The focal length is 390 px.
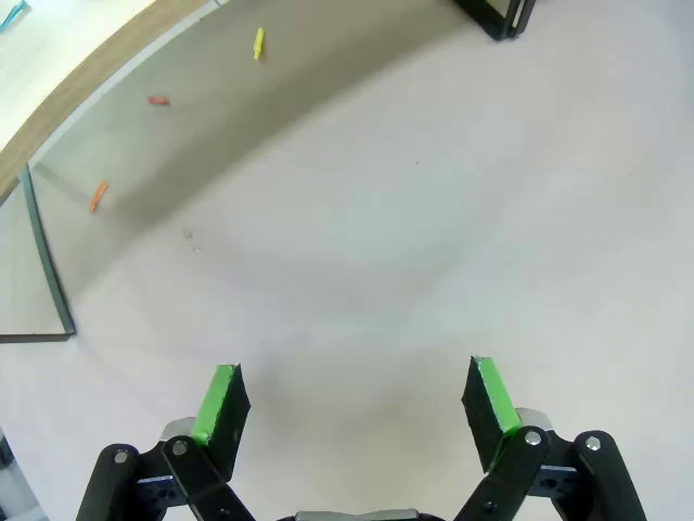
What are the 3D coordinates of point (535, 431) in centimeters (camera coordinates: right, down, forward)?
(4.9, 4.3, 8.9)

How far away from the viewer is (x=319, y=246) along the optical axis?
24.2 centimetres

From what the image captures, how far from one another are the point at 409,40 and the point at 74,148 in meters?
0.290

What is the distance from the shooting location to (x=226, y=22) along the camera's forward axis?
267 millimetres

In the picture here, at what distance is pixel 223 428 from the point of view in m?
0.108

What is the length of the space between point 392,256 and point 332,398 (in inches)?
3.72

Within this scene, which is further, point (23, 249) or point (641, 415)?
point (23, 249)

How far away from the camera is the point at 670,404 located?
204 millimetres

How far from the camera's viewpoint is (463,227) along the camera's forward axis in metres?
0.233

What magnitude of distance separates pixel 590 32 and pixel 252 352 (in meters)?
0.351

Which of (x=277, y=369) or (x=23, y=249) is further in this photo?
(x=23, y=249)

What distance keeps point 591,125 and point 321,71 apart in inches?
7.67

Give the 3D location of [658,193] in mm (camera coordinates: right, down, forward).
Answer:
(225, -52, 218)

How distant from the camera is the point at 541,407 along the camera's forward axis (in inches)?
8.57

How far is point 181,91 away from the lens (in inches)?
10.43

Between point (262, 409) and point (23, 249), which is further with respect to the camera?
point (23, 249)

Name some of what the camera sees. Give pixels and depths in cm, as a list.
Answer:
- yellow scrap (258, 41): 26.1 cm

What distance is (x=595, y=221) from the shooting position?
0.223m
